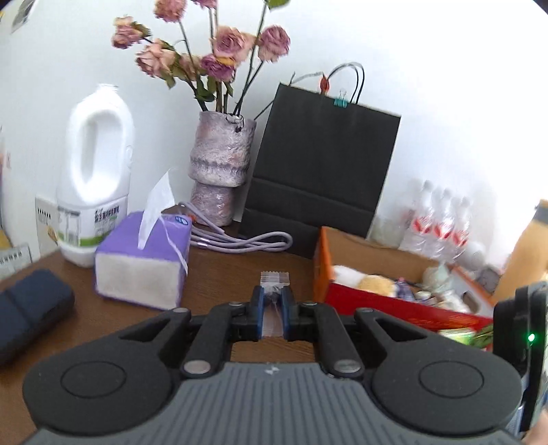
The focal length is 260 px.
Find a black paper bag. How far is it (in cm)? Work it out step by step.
Location: (322, 170)
Opposite edges: (256, 158), (381, 194)
Apparent size = sqrt((381 - 256)^2 + (194 - 158)^2) = 130 px
Real size ≈ 25.2 cm
Distance = focal length * real size / apparent size = 260 * 25.2 / 130 = 50.4 cm
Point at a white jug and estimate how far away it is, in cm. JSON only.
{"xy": [94, 178], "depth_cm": 27.8}
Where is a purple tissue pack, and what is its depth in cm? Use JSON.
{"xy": [144, 260], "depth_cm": 23.5}
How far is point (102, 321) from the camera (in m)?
0.211
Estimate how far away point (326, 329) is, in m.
0.079
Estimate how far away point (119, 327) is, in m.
0.215
